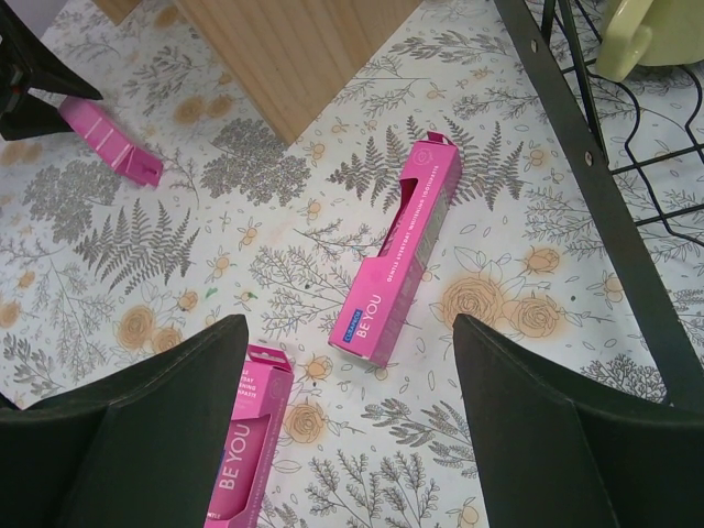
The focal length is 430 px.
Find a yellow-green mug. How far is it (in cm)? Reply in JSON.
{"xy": [644, 32], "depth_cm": 25.7}
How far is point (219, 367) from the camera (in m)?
0.119
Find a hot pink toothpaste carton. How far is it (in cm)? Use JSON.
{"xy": [375, 308], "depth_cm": 27.6}
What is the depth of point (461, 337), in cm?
13.9
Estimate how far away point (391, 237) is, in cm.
30.1
